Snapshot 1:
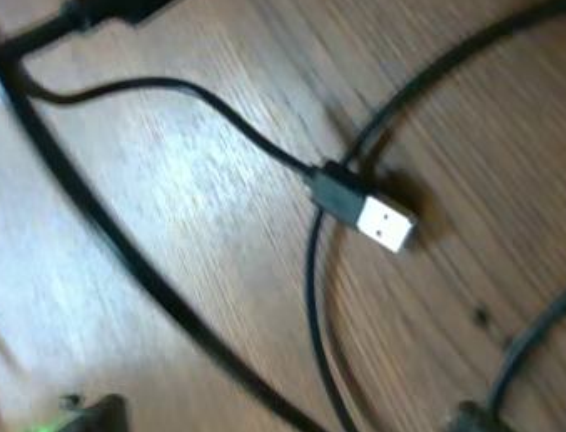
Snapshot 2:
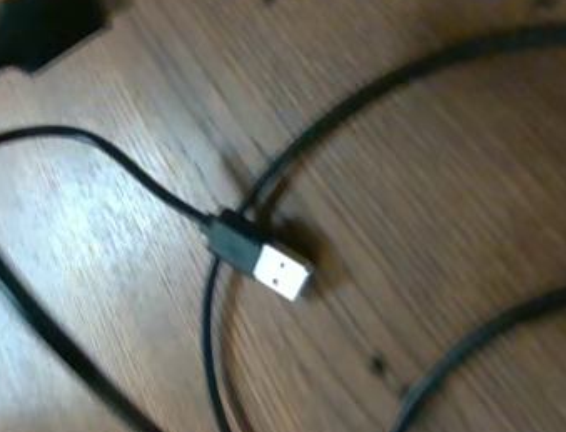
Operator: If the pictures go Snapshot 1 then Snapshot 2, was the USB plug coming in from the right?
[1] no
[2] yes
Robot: 2
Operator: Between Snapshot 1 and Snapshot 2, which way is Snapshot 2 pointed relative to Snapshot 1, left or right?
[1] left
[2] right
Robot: 2
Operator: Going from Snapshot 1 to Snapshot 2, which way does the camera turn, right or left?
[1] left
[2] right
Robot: 2
